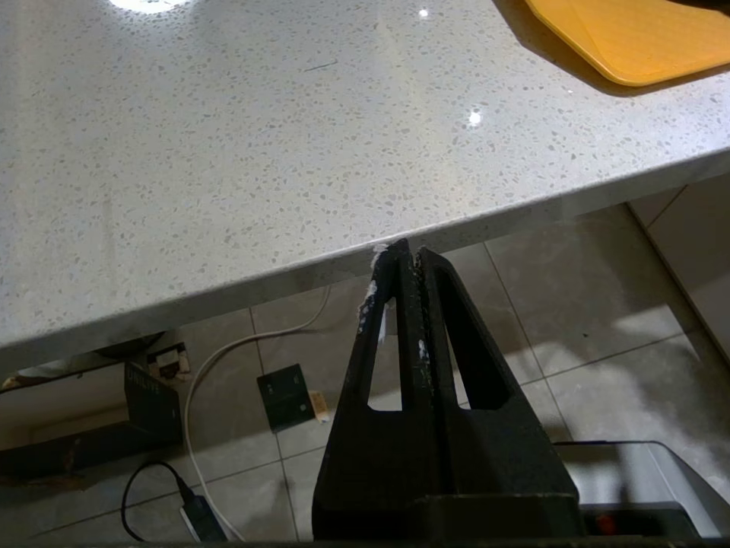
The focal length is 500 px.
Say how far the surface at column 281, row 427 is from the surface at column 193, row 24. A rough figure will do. I'd say 88 cm.
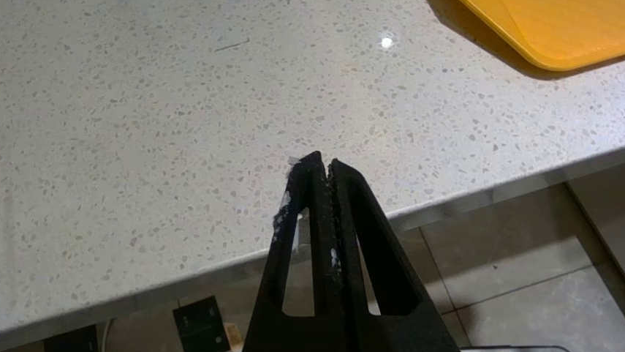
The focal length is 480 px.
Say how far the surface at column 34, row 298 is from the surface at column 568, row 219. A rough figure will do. I'd say 127 cm.
